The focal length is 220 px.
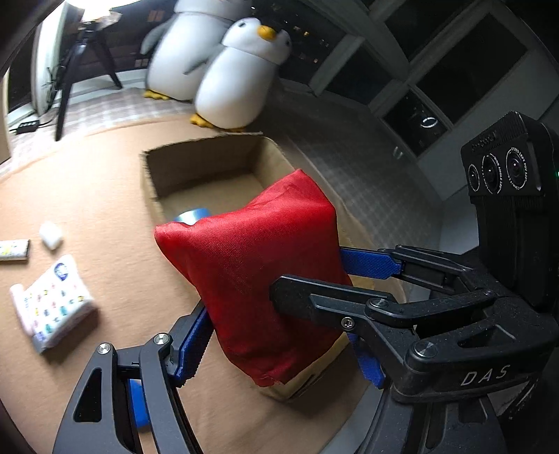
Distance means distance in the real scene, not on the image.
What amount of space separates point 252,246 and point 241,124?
312mm

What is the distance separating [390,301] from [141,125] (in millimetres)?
379

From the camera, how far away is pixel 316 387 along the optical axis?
0.201m

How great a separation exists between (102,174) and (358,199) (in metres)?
0.467

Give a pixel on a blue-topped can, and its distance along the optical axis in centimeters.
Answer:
(192, 215), 19.5 centimeters

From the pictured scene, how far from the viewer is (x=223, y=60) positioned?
0.740ft

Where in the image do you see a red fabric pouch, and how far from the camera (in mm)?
[252,265], 95 mm

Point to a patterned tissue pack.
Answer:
[52,307]

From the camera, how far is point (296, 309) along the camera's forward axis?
0.092m

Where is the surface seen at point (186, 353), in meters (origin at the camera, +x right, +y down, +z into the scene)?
(-0.036, 0.044, 0.068)

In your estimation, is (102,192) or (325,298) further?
(102,192)

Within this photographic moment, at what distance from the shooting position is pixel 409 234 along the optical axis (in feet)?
1.682

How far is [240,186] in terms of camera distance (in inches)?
11.10

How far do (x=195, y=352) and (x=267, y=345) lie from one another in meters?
0.038

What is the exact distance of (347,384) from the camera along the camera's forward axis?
218 mm

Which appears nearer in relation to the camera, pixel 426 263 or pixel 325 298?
pixel 325 298

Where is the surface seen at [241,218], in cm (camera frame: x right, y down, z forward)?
(-1.8, -0.9, 9.8)

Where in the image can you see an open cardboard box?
(153,182)

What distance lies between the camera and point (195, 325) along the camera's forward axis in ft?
0.273

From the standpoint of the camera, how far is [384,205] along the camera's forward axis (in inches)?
19.93

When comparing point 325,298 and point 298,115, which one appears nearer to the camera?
point 325,298
